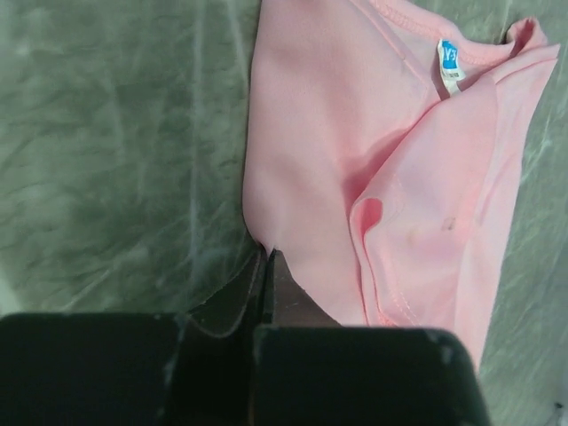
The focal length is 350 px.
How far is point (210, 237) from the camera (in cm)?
13.7
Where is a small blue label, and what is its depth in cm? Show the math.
Position in the image: (450, 51)
Endpoints: (449, 42), (449, 68)
Span in the image = 68 - 42 = 26 px
Real span: about 1.4 cm
Depth = focal length * real span / span in the image = 350 * 1.4 / 26 = 18.8 cm
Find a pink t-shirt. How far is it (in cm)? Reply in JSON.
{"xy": [382, 177], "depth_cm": 16.9}
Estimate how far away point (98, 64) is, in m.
0.10
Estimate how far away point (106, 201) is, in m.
0.11
